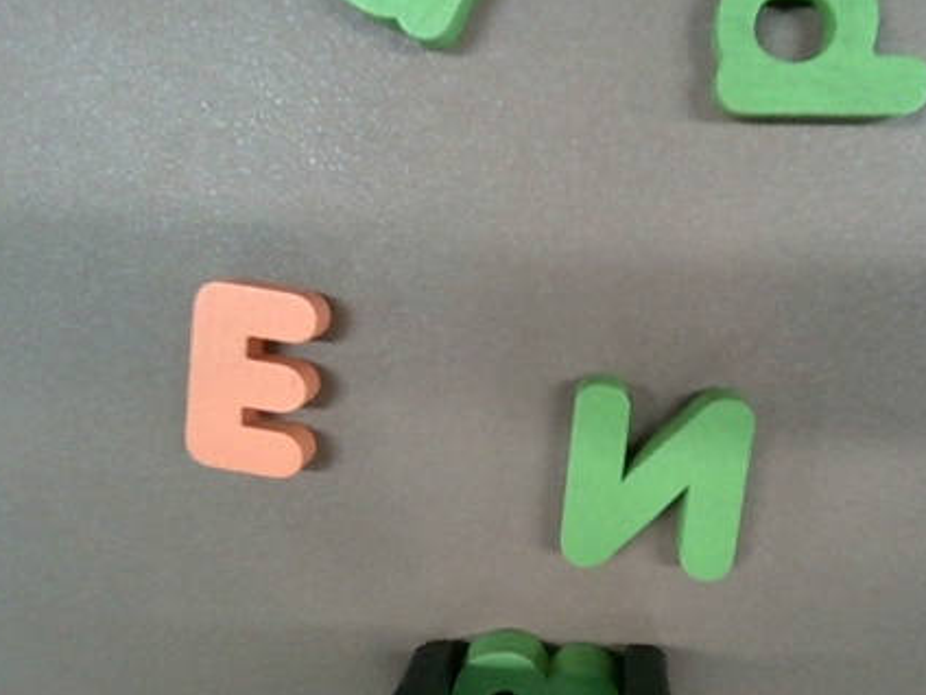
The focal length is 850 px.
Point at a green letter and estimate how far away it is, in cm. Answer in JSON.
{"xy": [693, 464], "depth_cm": 13.9}
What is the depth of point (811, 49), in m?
0.133
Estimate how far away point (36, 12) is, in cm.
13.6
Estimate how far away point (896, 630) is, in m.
0.153
